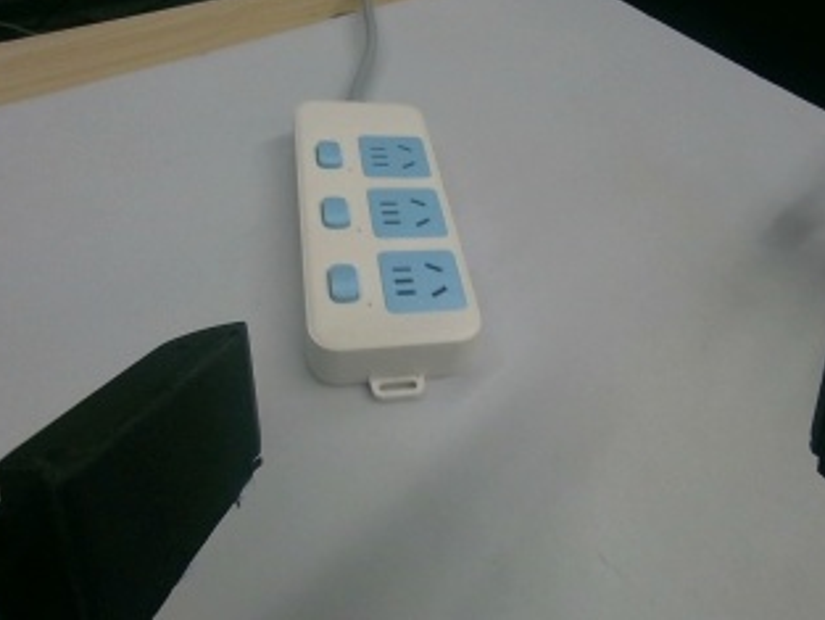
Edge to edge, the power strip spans 0.069 m.
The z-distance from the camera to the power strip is 0.235 m.
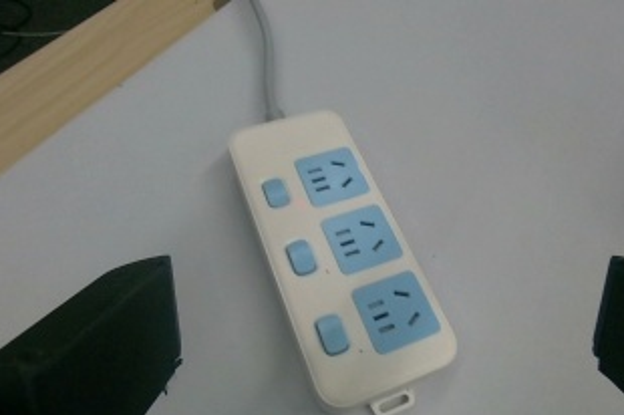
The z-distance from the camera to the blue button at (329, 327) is 0.203 m.
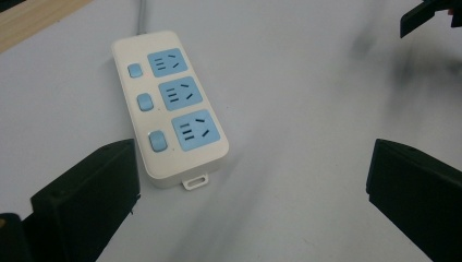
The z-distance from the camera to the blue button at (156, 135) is 0.198 m.
